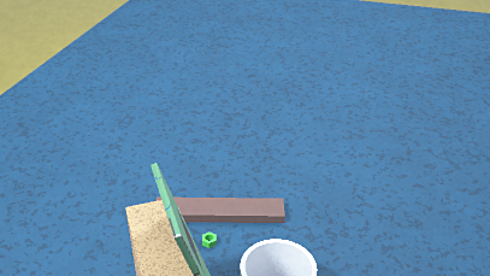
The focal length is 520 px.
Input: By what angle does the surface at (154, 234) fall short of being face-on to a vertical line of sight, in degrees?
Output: 0
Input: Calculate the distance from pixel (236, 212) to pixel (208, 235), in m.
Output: 0.048
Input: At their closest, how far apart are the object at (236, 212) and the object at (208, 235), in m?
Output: 0.025
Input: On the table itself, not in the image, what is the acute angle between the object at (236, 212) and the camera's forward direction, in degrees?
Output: 89
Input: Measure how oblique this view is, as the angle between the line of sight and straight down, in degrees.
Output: 56
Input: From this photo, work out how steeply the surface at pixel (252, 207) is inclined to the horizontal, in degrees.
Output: 0
